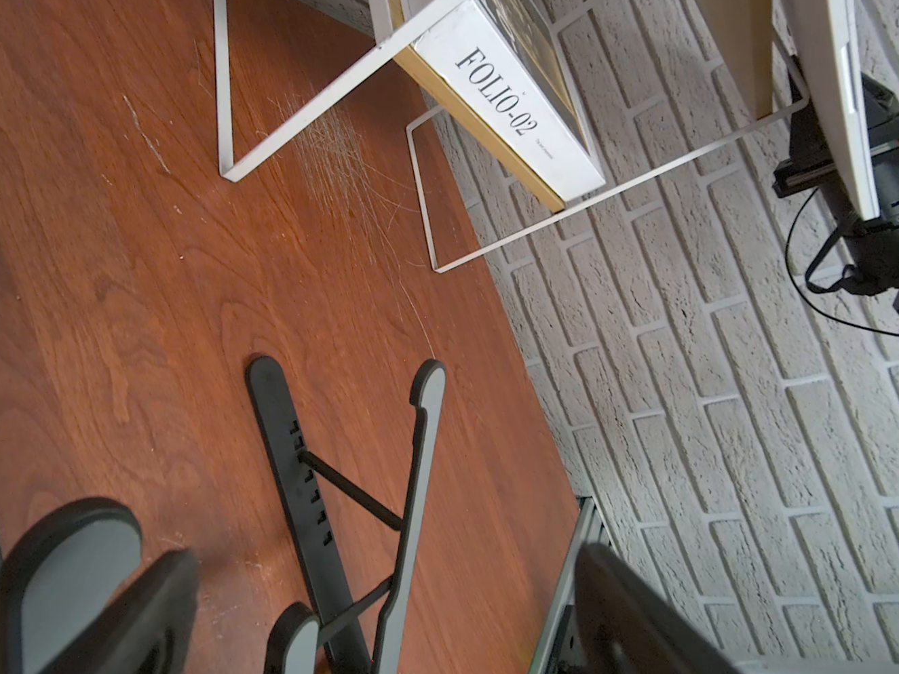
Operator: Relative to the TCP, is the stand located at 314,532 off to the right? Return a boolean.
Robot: False
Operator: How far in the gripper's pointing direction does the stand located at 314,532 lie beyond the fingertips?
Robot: Still 14.4 cm.
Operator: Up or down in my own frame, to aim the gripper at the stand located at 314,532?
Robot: It's down.
